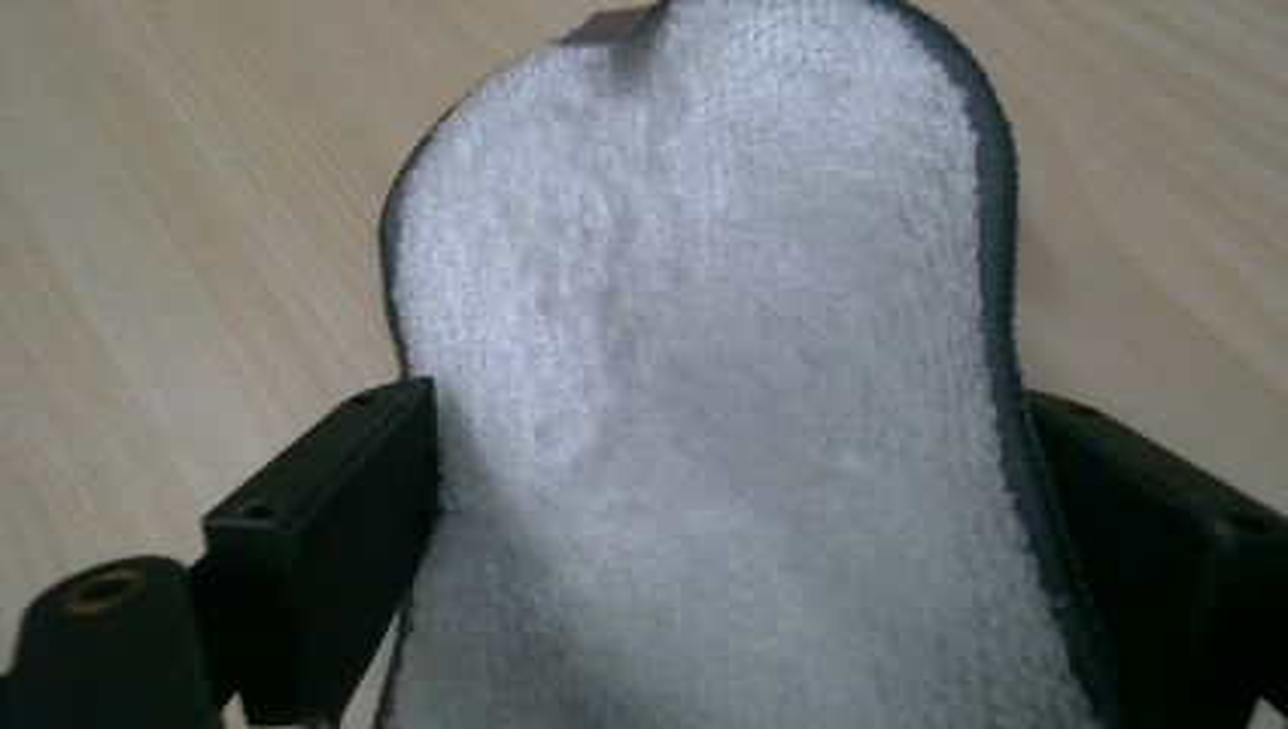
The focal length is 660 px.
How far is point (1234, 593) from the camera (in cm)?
5.8
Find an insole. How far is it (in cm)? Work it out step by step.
Pixel: (730, 378)
Edges: (408, 364), (1010, 364)
Size in the image = 1010 - 408 = 602 px
Actual size ≈ 7.9 cm
Distance = focal length · actual size / size in the image = 660 · 7.9 / 602 = 8.7 cm
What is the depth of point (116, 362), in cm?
11.9
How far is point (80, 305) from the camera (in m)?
0.123
